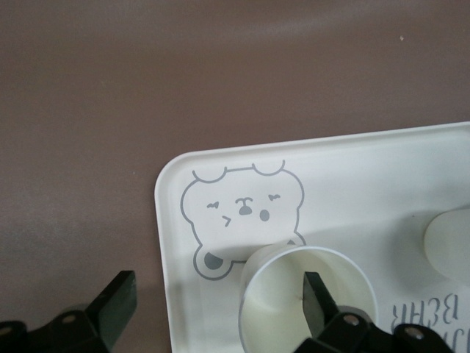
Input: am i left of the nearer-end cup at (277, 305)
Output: yes
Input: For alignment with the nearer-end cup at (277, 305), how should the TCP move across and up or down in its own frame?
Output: right 43 mm / down 45 mm
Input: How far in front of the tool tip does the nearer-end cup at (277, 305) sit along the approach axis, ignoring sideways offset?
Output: 62 mm
